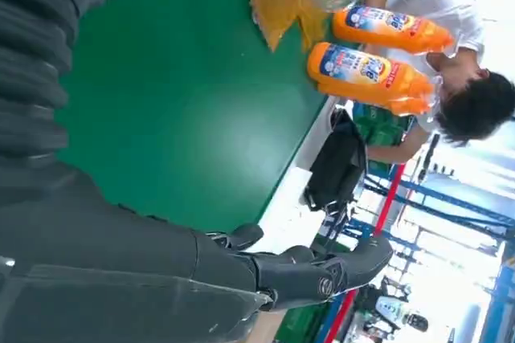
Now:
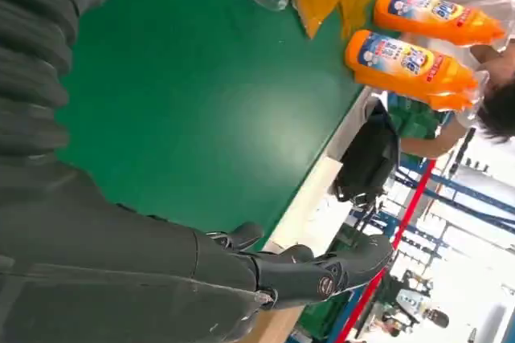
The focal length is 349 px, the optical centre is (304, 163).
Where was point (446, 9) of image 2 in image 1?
[399, 20]
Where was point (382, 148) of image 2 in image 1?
[349, 155]
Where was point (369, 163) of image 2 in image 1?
[338, 171]
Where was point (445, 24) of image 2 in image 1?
[399, 34]
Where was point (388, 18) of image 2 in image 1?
[346, 30]
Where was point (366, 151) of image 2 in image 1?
[335, 159]
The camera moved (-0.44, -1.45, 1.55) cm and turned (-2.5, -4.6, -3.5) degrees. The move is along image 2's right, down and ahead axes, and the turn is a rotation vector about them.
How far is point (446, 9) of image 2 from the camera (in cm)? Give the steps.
In image 1: (399, 20)
Lens distortion: small
Corrected for the turn = (399, 20) rotated by (2.5, 4.6, 3.5) degrees = (442, 5)
Disparity in x = 442 - 446 = -4 px, too small to triangulate
Depth by eye: about 70.4 cm
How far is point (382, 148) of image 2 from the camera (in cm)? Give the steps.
In image 1: (349, 155)
Lens distortion: small
Corrected for the turn = (349, 155) rotated by (2.5, 4.6, 3.5) degrees = (379, 143)
Disparity in y = 143 - 148 = -5 px, too small to triangulate
Depth by eye: about 100.6 cm
